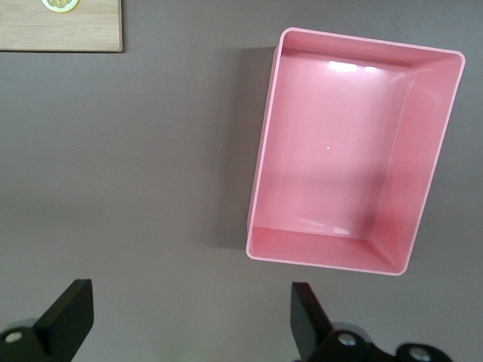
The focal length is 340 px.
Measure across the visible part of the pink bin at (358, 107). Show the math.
Real size ≈ 32.0 cm
Edges: (336, 267), (372, 39)
Apparent size = √((372 − 336)² + (267 − 39)²) = 231 px
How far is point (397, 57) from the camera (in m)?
0.48
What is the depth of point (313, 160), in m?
0.56
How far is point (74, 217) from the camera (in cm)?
58.8
